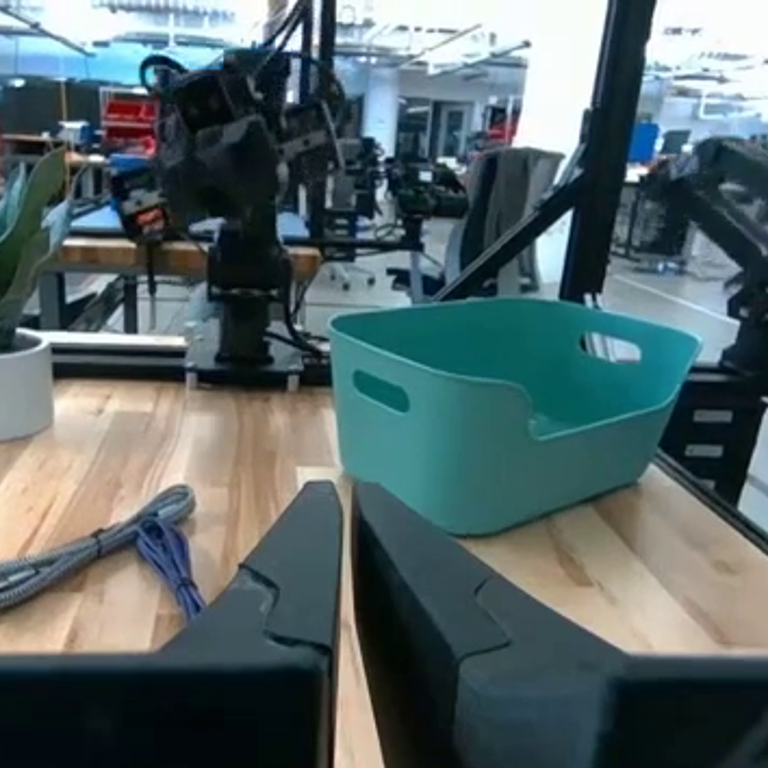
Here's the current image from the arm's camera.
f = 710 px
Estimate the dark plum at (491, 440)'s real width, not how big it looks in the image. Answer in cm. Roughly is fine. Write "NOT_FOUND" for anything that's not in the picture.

NOT_FOUND

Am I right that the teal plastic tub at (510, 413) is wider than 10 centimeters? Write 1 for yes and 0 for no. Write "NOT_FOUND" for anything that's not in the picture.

1

